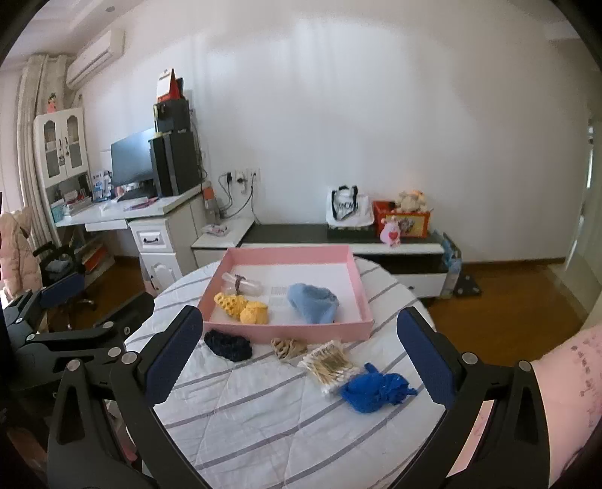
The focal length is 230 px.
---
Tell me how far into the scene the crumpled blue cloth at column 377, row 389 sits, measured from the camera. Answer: roughly 22.2 centimetres
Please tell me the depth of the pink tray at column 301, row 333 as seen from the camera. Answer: roughly 32.9 centimetres
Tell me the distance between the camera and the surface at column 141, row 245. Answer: roughly 113.3 centimetres
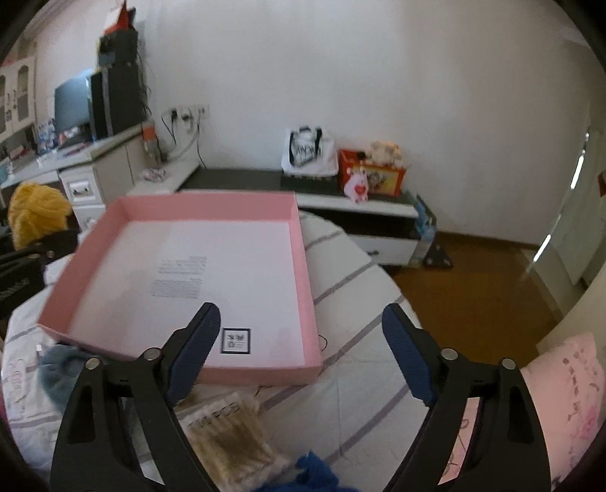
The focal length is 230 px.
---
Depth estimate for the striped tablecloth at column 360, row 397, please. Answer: roughly 16.0 centimetres
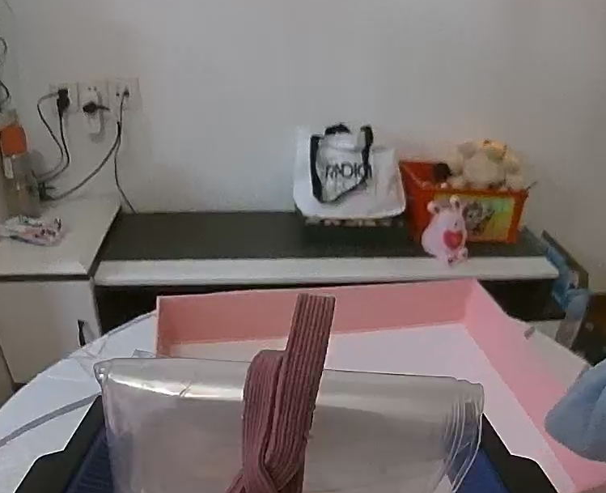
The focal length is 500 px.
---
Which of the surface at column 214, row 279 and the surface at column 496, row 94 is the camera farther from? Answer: the surface at column 496, row 94
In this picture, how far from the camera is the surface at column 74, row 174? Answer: roughly 178.2 centimetres
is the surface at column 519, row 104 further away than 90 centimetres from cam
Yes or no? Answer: yes
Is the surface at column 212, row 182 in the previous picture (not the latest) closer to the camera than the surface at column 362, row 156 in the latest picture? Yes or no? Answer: yes
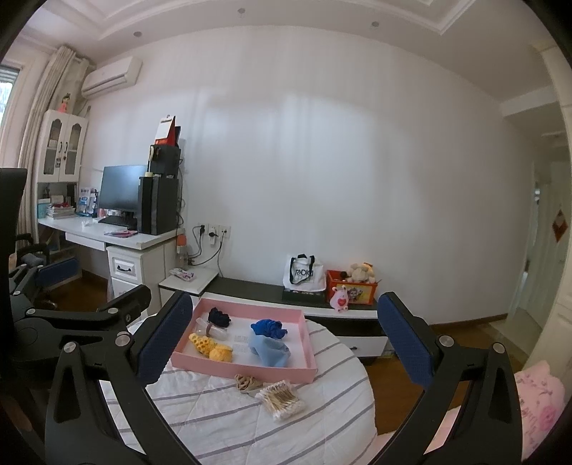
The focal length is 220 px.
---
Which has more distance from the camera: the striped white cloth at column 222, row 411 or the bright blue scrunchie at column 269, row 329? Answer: the bright blue scrunchie
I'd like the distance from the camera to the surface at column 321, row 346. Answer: roughly 49.2 centimetres
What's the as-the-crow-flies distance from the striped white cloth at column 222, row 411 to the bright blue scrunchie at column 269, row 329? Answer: roughly 24.3 centimetres
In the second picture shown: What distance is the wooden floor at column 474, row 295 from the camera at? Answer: roughly 121.3 centimetres
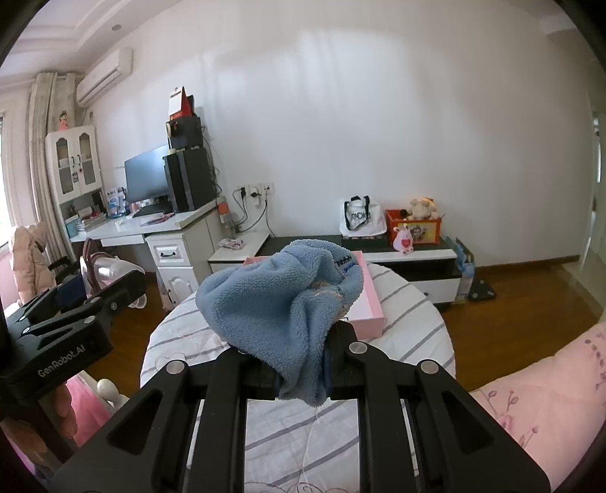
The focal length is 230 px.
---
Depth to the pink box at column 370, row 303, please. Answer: roughly 44.0 centimetres
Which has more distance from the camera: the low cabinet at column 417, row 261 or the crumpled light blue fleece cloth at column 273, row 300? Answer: the low cabinet
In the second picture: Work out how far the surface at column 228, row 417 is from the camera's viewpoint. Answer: roughly 11.9 centimetres
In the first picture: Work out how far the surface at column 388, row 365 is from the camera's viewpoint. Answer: roughly 28.8 centimetres
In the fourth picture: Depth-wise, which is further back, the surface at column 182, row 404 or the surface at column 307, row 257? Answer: the surface at column 307, row 257
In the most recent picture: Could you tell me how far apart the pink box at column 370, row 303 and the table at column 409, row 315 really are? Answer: roughly 8.4 centimetres
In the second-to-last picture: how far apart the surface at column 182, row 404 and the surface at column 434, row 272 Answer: roughly 198.1 centimetres
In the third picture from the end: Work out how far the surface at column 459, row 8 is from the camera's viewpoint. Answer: roughly 164.3 centimetres
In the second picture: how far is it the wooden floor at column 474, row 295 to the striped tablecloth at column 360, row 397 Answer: roughly 154.0 centimetres
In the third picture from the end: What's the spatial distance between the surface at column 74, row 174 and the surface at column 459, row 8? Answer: roughly 154.6 centimetres
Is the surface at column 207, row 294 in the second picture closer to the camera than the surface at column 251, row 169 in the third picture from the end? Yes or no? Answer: yes
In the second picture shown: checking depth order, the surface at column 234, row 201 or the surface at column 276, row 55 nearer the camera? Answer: the surface at column 234, row 201
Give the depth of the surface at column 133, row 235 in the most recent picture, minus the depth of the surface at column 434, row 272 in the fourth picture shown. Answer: -38.9 centimetres
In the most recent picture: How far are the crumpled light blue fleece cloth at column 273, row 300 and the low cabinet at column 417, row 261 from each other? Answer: roughly 130.0 centimetres
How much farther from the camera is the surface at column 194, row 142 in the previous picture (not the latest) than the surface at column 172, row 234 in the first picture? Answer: 39.0 centimetres
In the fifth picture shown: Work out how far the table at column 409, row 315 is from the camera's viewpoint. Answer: roughly 39.3 centimetres
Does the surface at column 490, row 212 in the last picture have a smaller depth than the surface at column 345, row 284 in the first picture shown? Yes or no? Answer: no
